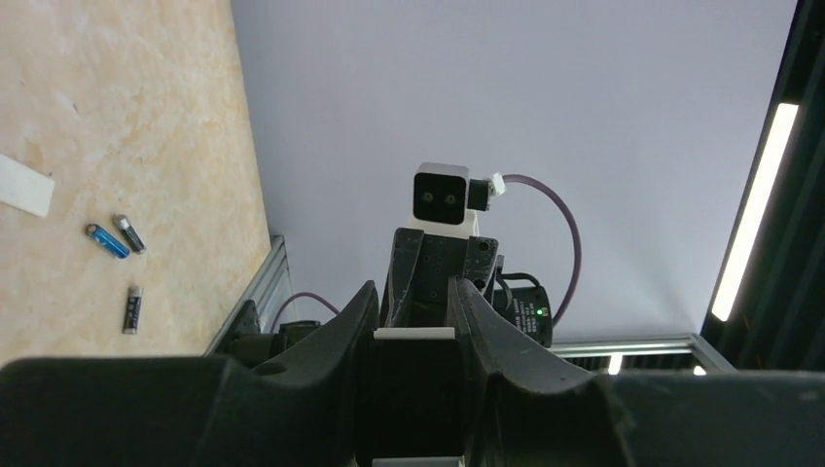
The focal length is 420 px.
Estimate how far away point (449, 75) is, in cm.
73.7
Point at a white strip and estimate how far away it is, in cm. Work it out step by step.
Location: (26, 187)
Endpoints: (13, 206), (30, 168)
Size in the image = sqrt((30 - 13)^2 + (206 - 168)^2) = 42 px
Actual size: about 2.8 cm
Distance = focal length * actual size / size in the image = 420 * 2.8 / 42 = 28.0 cm
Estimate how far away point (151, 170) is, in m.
0.419
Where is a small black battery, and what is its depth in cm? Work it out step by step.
Location: (135, 292)
Endpoints: (129, 334), (136, 286)
Size in the image = sqrt((136 - 129)^2 + (334 - 286)^2) = 49 px
Actual size: about 4.3 cm
Distance = focal length * actual size / size in the image = 420 * 4.3 / 49 = 36.9 cm
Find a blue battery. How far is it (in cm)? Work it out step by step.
Location: (95, 233)
Endpoints: (87, 225), (127, 255)
Size in the image = sqrt((127 - 87)^2 + (255 - 225)^2) = 50 px
Actual size: about 4.1 cm
Distance = focal length * actual size / size in the image = 420 * 4.1 / 50 = 34.4 cm
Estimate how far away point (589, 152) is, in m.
0.800
